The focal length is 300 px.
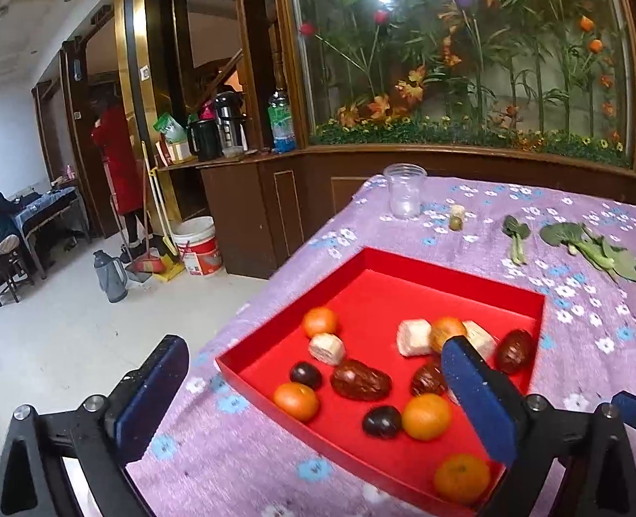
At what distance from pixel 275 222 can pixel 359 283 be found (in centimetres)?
130.4

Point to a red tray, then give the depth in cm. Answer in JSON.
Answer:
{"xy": [368, 257], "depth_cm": 37.5}

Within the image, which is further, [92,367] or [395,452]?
[92,367]

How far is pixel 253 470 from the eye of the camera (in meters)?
0.175

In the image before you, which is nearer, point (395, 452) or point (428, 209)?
point (395, 452)

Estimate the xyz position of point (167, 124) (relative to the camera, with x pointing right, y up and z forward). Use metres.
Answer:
(-0.941, 0.831, 1.587)

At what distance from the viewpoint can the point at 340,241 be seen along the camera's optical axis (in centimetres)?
46.0

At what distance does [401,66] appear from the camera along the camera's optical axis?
1135mm

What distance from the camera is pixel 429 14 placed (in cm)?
93.6

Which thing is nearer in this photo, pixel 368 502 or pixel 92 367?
pixel 368 502

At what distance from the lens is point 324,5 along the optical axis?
1099 millimetres

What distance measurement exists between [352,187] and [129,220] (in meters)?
1.768

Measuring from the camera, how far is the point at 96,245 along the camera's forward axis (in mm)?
2751

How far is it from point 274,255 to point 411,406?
153.9cm

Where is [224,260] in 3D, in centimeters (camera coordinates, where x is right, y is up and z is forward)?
(-59.8, -1.6, 187.7)

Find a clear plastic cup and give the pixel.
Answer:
(405,189)

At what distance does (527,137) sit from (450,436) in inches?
55.40

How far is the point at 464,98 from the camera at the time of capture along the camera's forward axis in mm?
1116

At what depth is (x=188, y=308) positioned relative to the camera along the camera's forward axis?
162.6 cm
